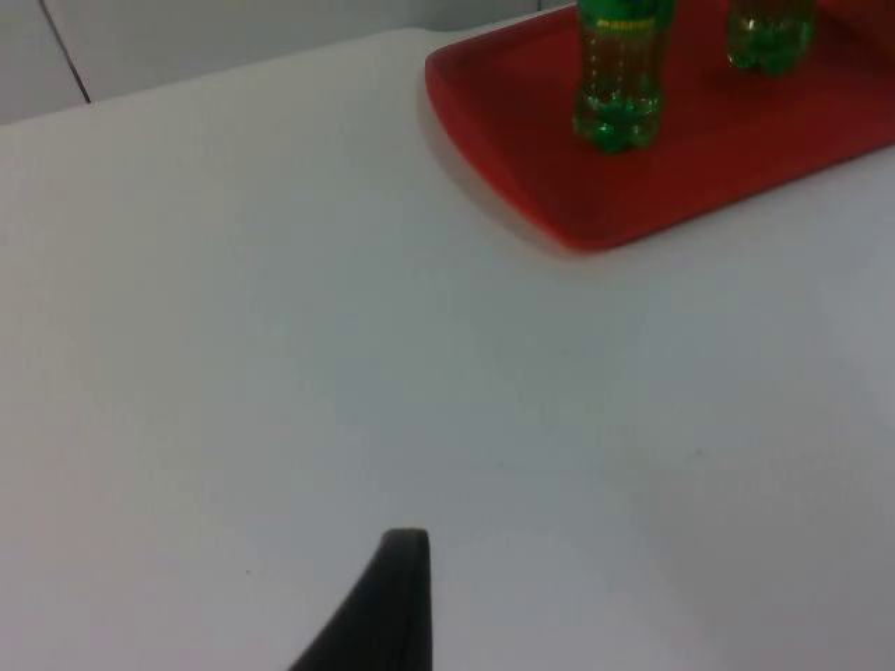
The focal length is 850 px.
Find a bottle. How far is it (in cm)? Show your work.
Pixel: (623, 31)
Edge pixels: (582, 74), (660, 76)
Apparent span = sqrt((660 - 582)^2 + (76 - 74)^2) = 78 px
True span: about 5.2 cm
Depth = focal length * true span / apparent span = 850 * 5.2 / 78 = 56.7 cm
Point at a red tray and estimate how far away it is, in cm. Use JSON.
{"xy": [744, 133], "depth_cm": 61.8}
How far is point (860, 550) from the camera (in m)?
0.415
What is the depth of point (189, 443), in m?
0.484
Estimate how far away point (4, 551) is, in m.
0.448
